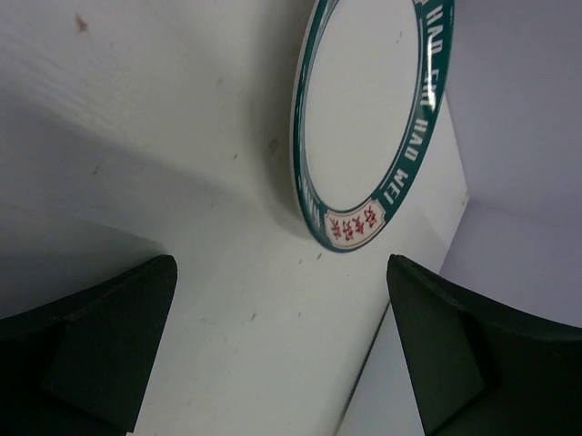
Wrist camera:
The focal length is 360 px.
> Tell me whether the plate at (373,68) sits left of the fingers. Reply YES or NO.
NO.
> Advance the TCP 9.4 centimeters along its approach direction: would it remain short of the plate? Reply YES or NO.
YES.
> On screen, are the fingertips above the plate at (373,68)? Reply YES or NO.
NO.
